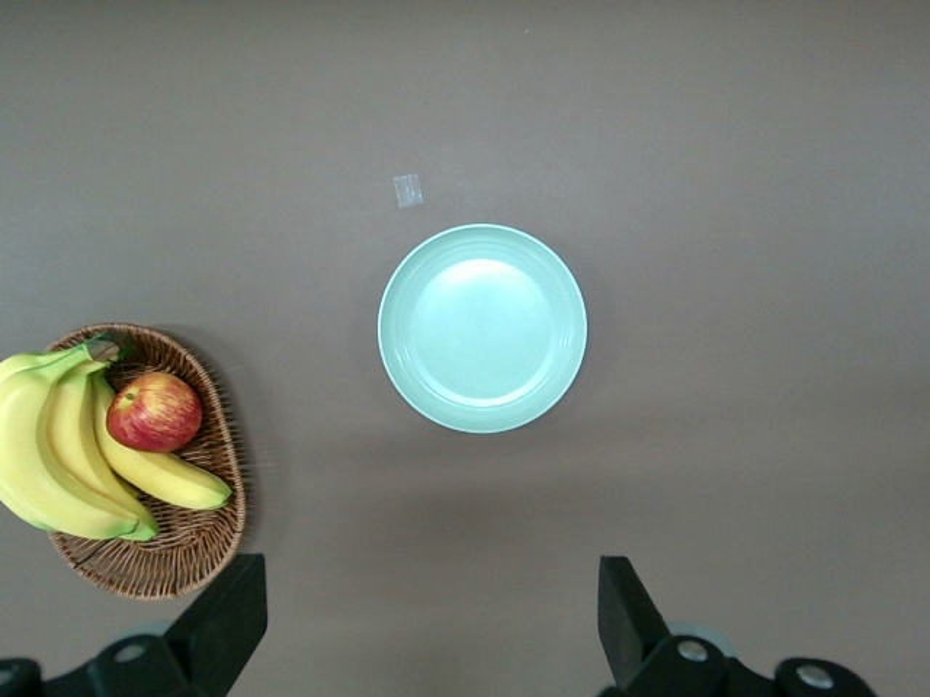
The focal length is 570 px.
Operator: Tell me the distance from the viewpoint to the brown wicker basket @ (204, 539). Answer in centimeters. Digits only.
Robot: 57.4
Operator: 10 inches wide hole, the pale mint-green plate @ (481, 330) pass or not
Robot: Yes
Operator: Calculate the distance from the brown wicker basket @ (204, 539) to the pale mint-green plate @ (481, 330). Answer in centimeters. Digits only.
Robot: 35.6
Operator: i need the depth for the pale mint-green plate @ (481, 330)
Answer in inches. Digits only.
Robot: 21.8
